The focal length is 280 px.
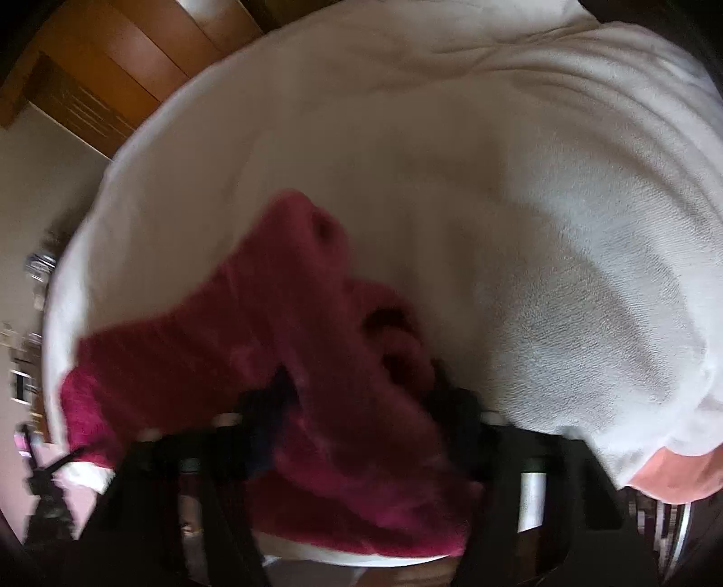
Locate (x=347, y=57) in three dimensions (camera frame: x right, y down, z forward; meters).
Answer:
(-0.013, -0.315, 0.264)

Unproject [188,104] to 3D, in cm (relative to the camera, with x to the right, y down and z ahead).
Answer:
(-34.3, -38.8, 38.2)

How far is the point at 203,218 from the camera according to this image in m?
0.270

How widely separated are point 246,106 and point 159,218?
0.196 m

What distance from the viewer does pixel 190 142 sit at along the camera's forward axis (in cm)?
32.1

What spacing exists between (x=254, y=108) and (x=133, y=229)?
0.879 ft

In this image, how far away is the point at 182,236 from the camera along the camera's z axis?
0.914ft

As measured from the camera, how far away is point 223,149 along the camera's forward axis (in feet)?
0.926

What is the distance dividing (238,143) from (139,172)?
0.309 meters

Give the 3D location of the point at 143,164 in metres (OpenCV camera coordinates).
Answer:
(-0.427, -0.262, 0.381)

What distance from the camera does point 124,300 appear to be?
306 millimetres

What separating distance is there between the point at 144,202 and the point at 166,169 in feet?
0.217

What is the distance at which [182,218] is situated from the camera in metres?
0.287

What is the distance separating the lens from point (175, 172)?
1.040 feet

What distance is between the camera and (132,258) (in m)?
0.316

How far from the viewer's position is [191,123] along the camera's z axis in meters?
0.343
